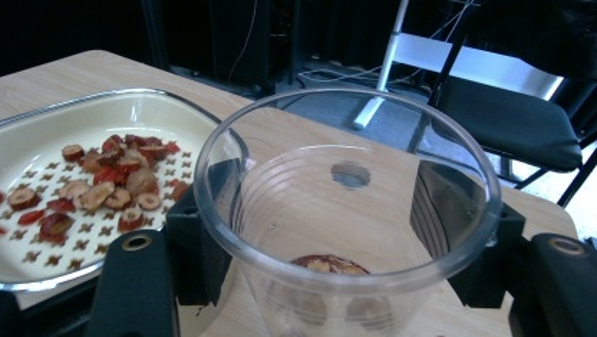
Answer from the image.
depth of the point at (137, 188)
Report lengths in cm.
About 18.0 centimeters.

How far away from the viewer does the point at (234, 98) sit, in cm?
Roughly 49.4 centimeters.

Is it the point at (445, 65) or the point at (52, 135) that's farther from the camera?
The point at (445, 65) is farther.

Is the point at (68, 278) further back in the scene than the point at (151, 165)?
no

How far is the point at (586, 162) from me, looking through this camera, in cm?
It's roughly 79.9 centimeters from the lens.

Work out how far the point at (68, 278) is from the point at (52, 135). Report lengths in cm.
Approximately 15.1 centimeters.

